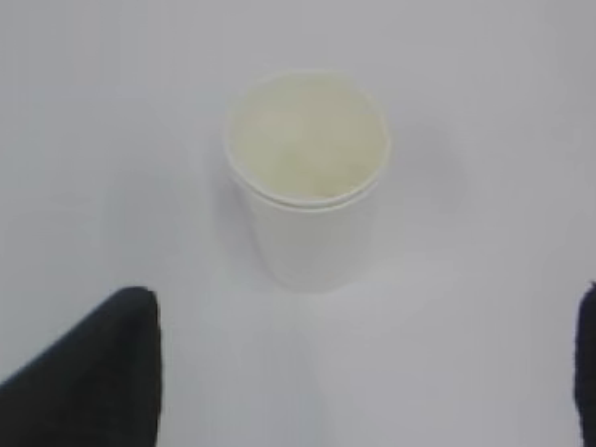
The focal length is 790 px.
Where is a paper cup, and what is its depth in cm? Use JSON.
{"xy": [306, 137], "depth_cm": 36.9}
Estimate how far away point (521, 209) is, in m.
0.405
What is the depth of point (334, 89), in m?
0.354
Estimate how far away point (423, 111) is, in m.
0.451
